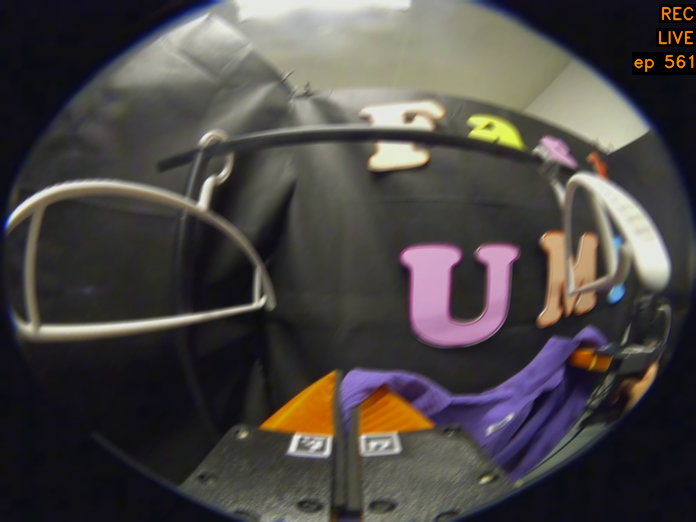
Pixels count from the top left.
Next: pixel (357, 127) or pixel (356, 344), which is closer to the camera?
pixel (357, 127)
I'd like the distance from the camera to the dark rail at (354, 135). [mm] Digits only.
170
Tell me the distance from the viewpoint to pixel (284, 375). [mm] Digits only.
467
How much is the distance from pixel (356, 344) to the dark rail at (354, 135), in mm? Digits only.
455
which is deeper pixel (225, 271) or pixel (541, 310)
pixel (541, 310)
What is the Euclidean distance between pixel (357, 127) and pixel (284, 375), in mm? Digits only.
551
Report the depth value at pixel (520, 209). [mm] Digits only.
490
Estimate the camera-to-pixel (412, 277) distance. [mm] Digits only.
511
